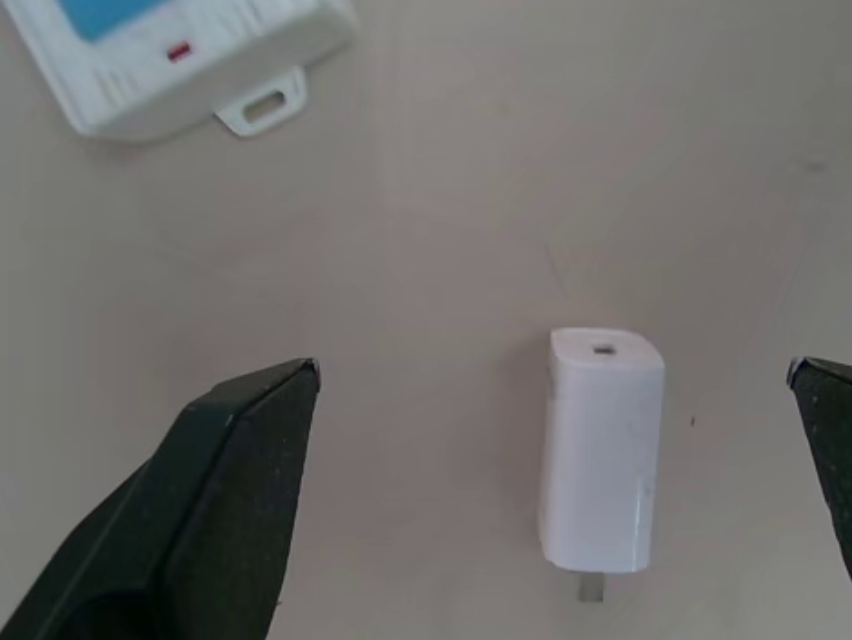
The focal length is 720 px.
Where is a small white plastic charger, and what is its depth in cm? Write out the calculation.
Position in the image: (600, 446)
Edge pixels: (544, 461), (658, 469)
Apparent span = sqrt((658 - 544)**2 + (469 - 461)**2) = 114 px
Physical span ~ 2.5 cm
Distance = focal length * physical span / apparent span = 720 * 2.5 / 114 = 15.8 cm
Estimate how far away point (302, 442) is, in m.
0.097
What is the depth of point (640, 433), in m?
0.151
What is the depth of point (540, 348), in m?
0.180
